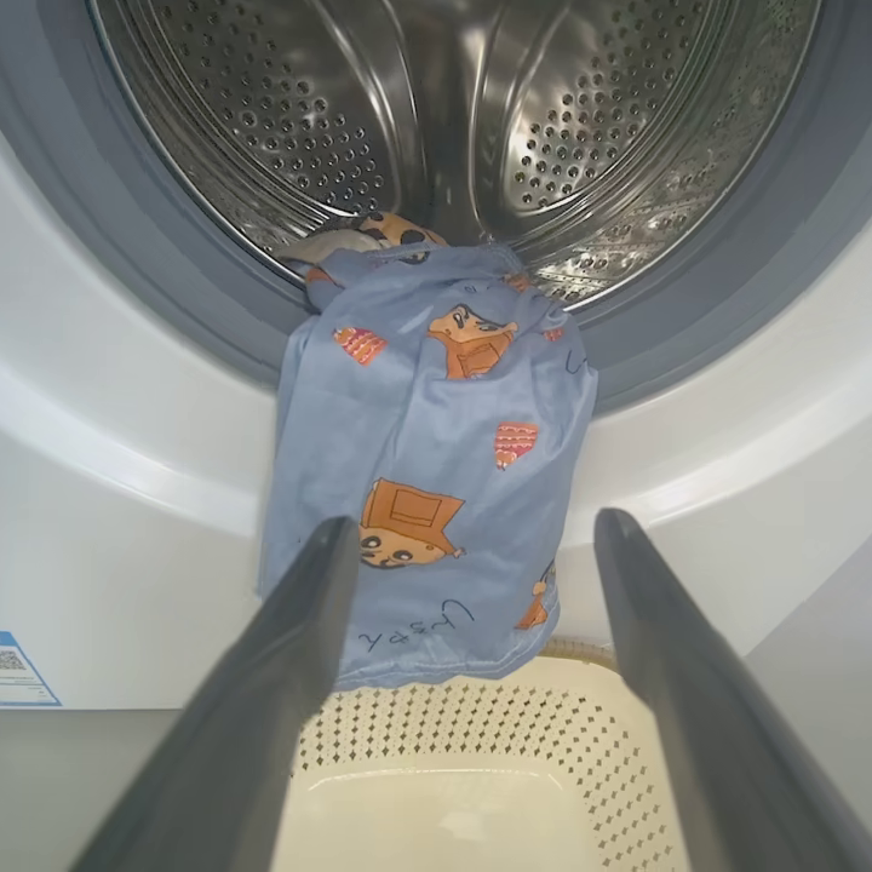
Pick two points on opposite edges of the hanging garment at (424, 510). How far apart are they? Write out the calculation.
Real size: about 22.6 cm
Opposite edges: (412, 684), (444, 244)
Size in pixels = sqrt((444 - 412)^2 + (684 - 244)^2) = 441 px
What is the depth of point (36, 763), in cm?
40.5
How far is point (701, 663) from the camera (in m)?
0.071
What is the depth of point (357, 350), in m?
0.245
